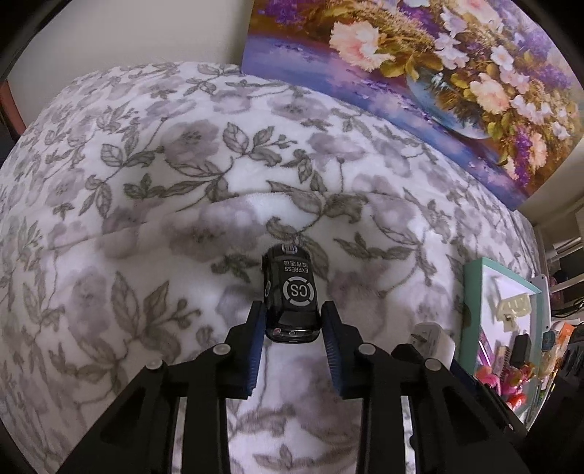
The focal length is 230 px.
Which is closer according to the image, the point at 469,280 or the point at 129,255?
the point at 129,255

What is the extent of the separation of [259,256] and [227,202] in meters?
0.050

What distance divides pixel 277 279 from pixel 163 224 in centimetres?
10.0

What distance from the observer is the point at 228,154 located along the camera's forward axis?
0.196 metres

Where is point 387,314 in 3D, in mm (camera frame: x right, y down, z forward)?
(83, 55, 175)

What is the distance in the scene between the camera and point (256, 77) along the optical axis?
25.3cm

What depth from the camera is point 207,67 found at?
0.248m

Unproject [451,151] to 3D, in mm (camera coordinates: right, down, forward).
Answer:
(263, -162, 272)

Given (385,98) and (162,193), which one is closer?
(162,193)

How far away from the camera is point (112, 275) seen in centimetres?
13.9

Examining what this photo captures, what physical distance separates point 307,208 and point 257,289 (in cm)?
7.6

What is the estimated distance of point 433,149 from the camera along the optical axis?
0.278 metres

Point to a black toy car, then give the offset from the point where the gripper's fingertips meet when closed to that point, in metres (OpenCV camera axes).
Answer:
(291,292), offset (0.000, -0.012, -0.007)

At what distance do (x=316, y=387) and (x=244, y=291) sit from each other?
0.091 meters

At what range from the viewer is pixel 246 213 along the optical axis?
176 millimetres

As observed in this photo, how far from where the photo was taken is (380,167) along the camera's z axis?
0.752 feet

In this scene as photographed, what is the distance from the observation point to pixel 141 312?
0.450ft

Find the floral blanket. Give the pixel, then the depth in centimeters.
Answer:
(146, 219), 16.1 centimeters
